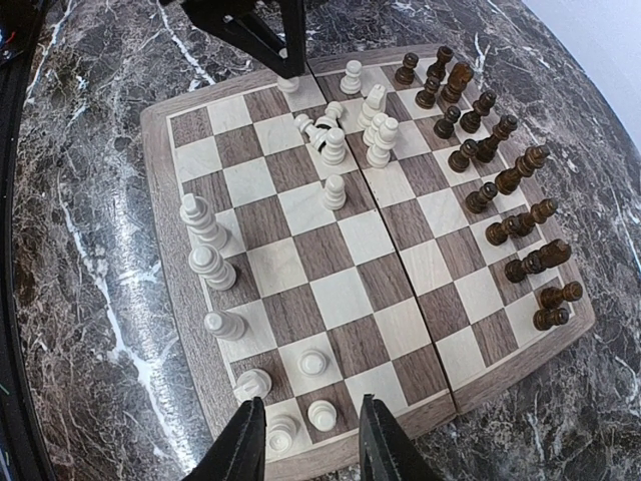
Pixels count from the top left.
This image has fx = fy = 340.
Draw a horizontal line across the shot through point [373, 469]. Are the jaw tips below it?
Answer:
No.
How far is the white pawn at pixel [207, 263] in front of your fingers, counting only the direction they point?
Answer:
3 inches.
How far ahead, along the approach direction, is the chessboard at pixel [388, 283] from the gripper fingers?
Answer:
4 inches.
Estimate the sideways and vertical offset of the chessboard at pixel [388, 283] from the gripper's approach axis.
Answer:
Right 2 inches and down 1 inch.
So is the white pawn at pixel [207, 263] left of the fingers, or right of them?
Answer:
Left.
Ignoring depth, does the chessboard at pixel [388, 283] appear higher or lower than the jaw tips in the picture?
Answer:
In the picture, the chessboard at pixel [388, 283] appears higher than the jaw tips.
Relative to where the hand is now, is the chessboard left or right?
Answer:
Right.
